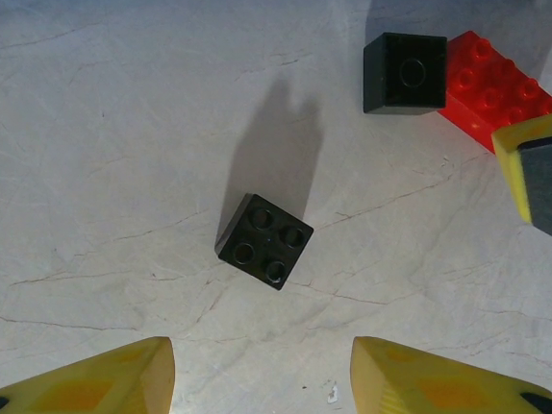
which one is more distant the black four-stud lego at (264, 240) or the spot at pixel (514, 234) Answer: spot at pixel (514, 234)
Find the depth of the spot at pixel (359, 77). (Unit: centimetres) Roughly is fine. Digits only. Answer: 19
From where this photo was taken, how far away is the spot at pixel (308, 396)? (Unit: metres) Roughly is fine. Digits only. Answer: 0.19
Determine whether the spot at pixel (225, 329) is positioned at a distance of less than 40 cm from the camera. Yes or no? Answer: Yes.
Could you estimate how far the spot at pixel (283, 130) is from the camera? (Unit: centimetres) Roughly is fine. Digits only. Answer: 18
